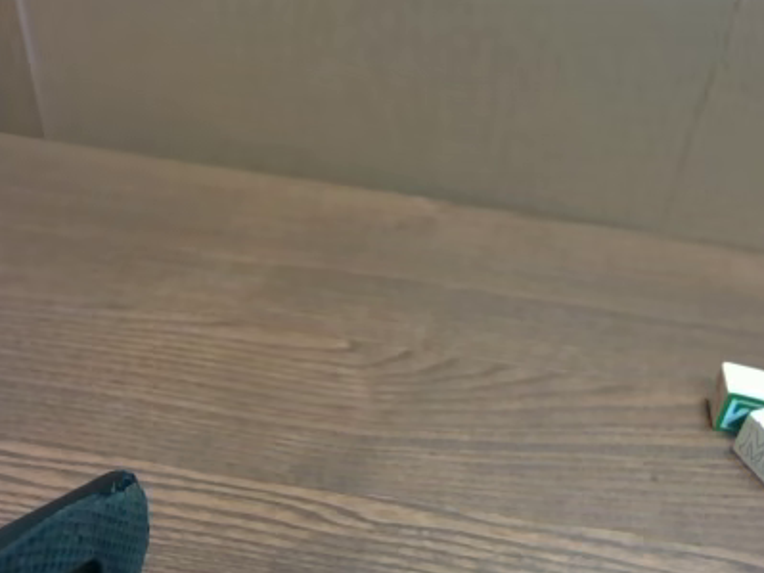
approach-axis distance from the gripper tips to the pale block near x=747, y=391:
229 mm
lateral correction for the pale block near x=747, y=391:
168 mm right
